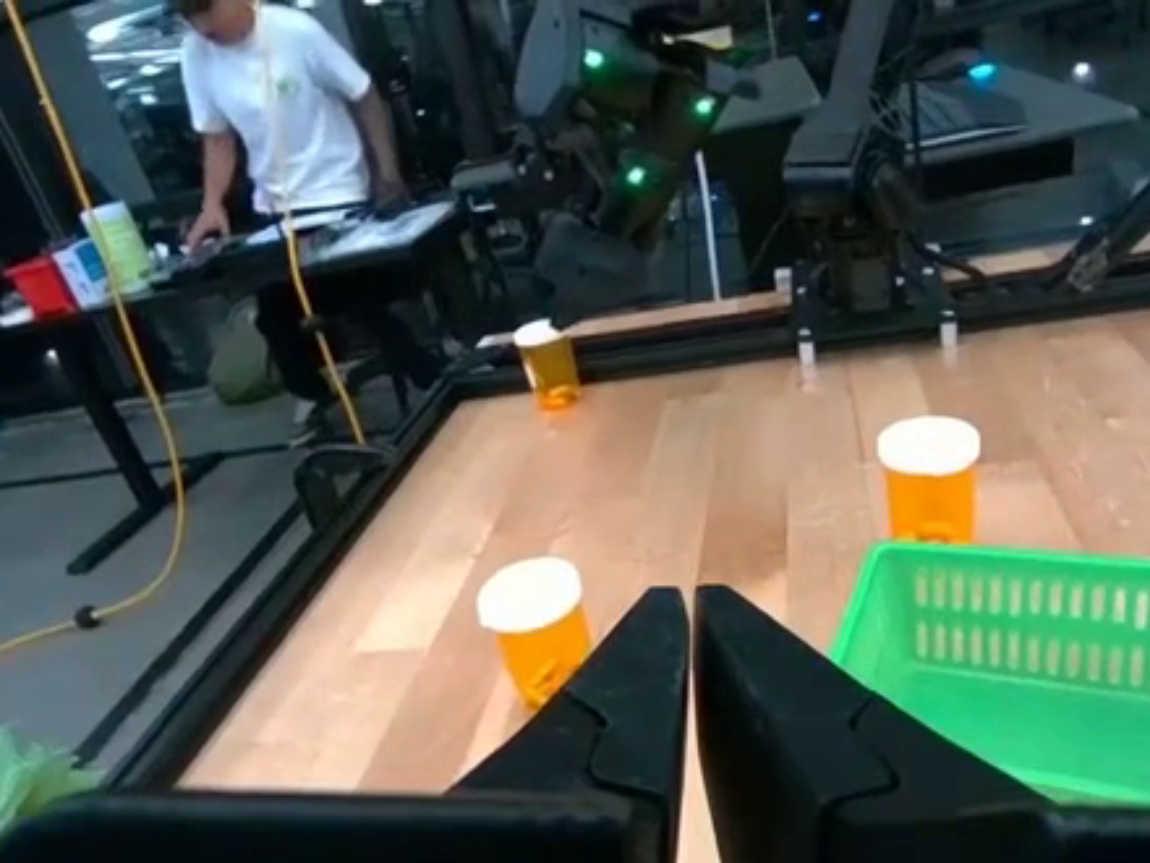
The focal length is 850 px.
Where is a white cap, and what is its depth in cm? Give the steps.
Pixel: (931, 443)
Opposite edges: (876, 445), (978, 445)
Span in pixels = 978 - 876 = 102 px
True span: about 4.5 cm
Depth = focal length * true span / span in pixels = 850 * 4.5 / 102 = 37.5 cm
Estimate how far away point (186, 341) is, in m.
3.649
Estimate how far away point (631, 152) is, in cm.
54.3
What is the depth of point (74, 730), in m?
1.852
